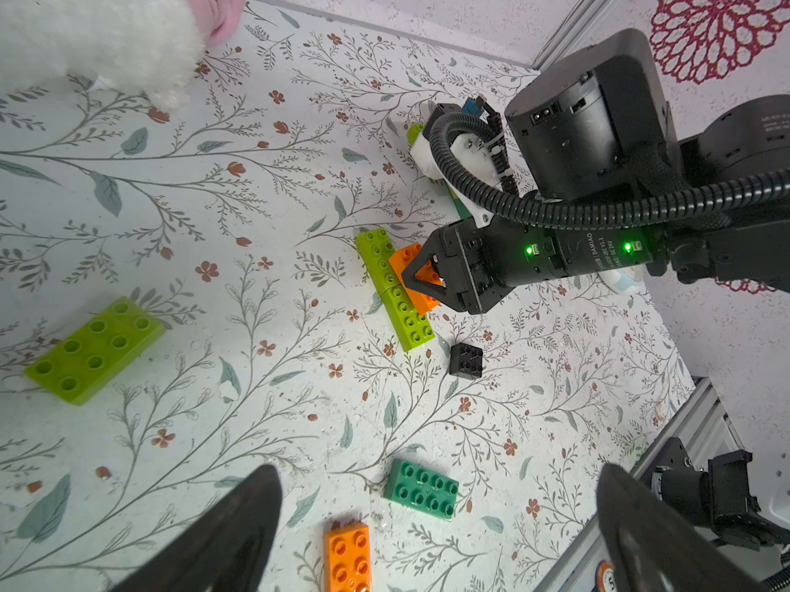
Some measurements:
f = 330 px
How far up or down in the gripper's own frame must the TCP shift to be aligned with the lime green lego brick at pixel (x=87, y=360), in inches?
1.9in down

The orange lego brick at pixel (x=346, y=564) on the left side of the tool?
yes

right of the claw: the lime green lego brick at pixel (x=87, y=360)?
no

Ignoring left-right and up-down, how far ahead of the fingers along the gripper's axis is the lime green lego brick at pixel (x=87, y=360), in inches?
4.4in

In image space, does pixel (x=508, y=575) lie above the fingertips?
no

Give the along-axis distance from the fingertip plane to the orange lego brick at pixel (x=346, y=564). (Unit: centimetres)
7.5cm

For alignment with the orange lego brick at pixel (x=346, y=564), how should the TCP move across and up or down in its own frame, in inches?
2.9in left, 7.8in down

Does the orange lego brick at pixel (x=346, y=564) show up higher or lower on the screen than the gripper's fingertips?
lower

